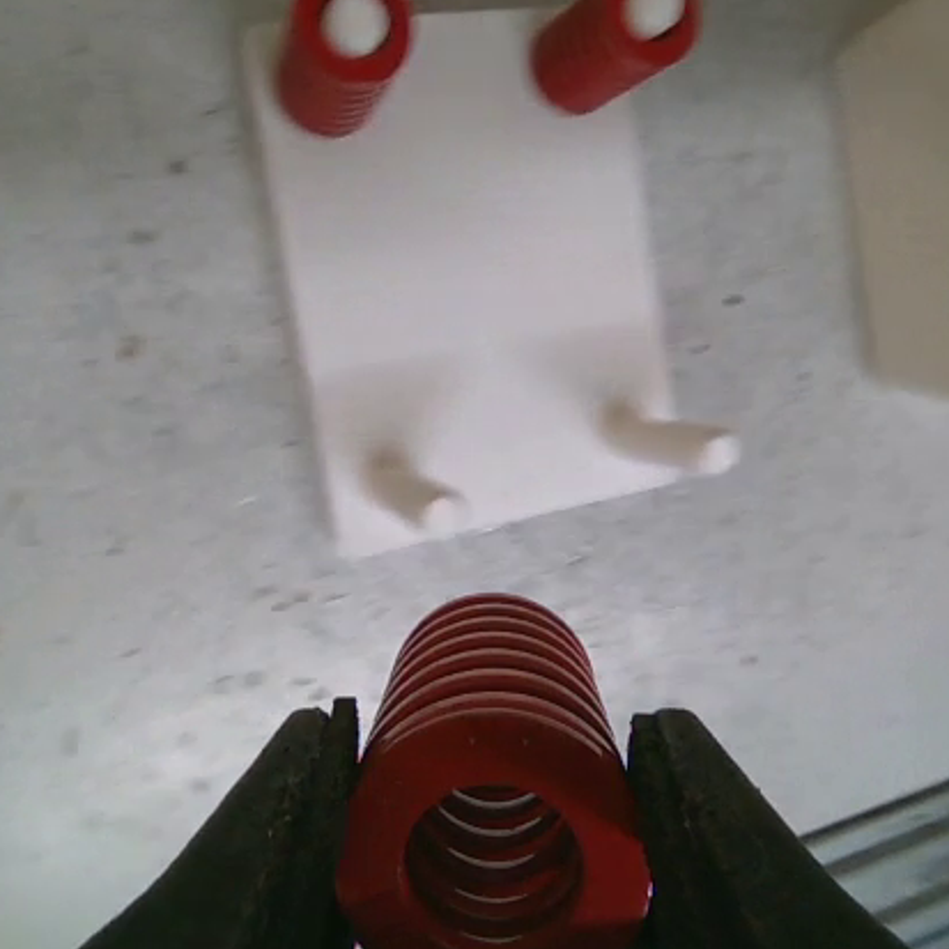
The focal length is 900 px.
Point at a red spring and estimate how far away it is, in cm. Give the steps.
Location: (495, 860)
Endpoints: (357, 791), (628, 791)
Size in the image = 628 − 357 = 271 px
Real size ≈ 2.6 cm
Depth = focal length × real size ÷ size in the image = 900 × 2.6 ÷ 271 = 8.6 cm
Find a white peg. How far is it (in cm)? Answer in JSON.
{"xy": [704, 449], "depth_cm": 24.6}
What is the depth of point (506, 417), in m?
0.289
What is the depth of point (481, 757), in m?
0.084
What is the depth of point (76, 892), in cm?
27.3
